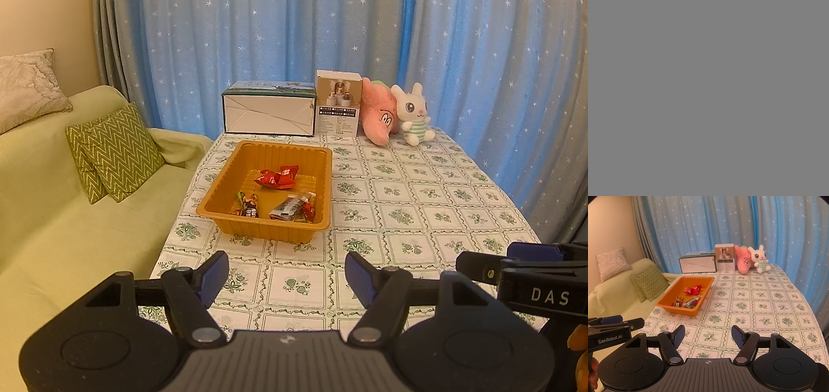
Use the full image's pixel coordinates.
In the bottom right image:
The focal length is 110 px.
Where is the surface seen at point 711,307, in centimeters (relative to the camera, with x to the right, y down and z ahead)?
(1.6, 3.3, 50.8)

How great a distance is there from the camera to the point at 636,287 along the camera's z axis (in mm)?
1193

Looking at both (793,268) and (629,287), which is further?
(629,287)

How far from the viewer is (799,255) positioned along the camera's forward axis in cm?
67.5

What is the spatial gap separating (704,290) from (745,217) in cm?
65.5

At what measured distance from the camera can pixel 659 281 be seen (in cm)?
132.9

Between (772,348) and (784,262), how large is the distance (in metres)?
1.048

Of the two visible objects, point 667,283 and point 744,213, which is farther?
point 667,283

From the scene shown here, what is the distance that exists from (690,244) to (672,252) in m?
0.344

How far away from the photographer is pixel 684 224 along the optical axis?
980mm

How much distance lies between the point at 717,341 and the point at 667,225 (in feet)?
4.534

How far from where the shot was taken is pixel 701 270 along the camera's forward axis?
814mm

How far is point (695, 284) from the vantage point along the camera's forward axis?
2.125 ft

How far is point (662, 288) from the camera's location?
1.350 metres

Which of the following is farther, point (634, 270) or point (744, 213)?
point (634, 270)

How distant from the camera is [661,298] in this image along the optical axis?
1.678ft

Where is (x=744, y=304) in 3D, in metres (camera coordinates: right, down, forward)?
(0.166, 0.017, 0.491)
